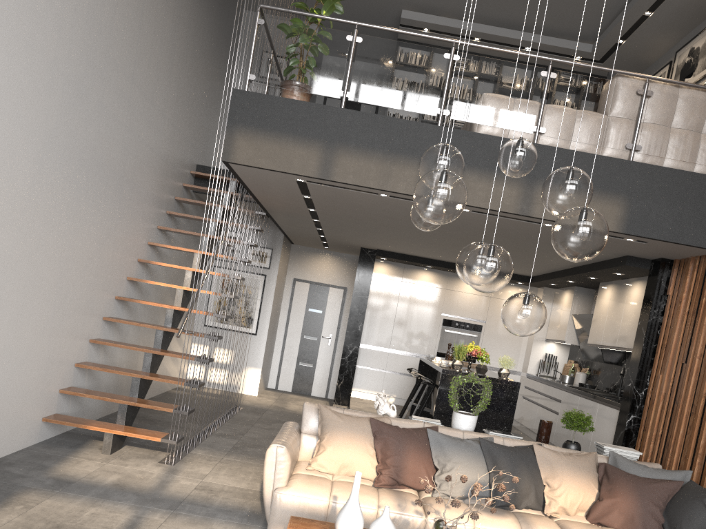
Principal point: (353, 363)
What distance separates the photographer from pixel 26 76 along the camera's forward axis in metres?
4.15

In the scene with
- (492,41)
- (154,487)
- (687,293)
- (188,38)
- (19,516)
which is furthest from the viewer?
(492,41)

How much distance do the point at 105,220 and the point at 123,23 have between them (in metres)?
1.75

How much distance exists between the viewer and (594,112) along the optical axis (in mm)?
5110

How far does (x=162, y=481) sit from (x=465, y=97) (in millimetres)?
4045

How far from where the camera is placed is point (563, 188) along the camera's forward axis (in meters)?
2.82

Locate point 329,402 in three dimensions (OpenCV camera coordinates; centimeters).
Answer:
(-42, 70, 1057)

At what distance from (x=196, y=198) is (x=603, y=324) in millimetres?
5777

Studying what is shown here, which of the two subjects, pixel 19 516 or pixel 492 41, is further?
pixel 492 41

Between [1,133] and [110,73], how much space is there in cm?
175

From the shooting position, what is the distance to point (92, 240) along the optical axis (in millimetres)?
5577

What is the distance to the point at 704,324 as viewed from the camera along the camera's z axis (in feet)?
17.1

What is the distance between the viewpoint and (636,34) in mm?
7738

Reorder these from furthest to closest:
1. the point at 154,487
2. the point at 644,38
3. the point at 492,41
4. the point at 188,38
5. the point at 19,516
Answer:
the point at 492,41
the point at 644,38
the point at 188,38
the point at 154,487
the point at 19,516

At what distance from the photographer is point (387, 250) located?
9.28 m

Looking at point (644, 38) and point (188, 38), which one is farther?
point (644, 38)

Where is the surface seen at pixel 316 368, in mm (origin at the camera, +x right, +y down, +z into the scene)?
(-672, 113, 11002)

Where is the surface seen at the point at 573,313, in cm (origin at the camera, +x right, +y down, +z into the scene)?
(318, -72, 872)

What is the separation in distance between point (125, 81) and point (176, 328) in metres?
2.40

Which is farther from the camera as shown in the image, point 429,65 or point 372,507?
point 429,65

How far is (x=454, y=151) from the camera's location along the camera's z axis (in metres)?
2.82

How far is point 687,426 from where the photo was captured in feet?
17.1

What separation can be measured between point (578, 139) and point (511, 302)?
2.72 meters
